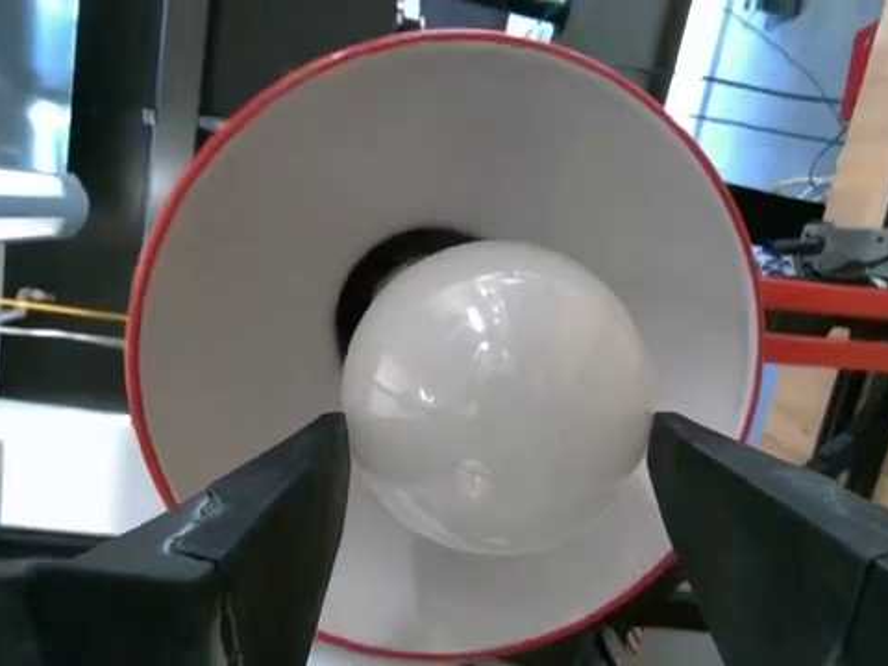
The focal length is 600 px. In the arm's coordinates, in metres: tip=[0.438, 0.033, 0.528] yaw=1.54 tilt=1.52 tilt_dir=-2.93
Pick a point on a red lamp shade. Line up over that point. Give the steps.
Red lamp shade: at (234, 352)
Where the gripper would land: (507, 436)
Offset right in the image ≈ -0.027 m
Offset up in the image ≈ 0.045 m
Image right, in the arm's axes = (cos(yaw), sin(yaw)) = (cos(1.54), sin(1.54)) = (0.031, 1.000)
Image up, in the arm's axes = (-sin(yaw), cos(yaw)) = (-1.000, 0.031)
Move = offset right × image right + offset up × image up = -0.027 × (0.031, 1.000) + 0.045 × (-1.000, 0.031) = (-0.046, -0.026) m
New position = tip + move = (0.438, 0.033) + (-0.046, -0.026) = (0.392, 0.007) m
Distance to move = √((-0.046)² + (-0.026)²) = 0.053 m
Lined up already (within 0.02 m)? 0.053 ≥ 0.02, so no
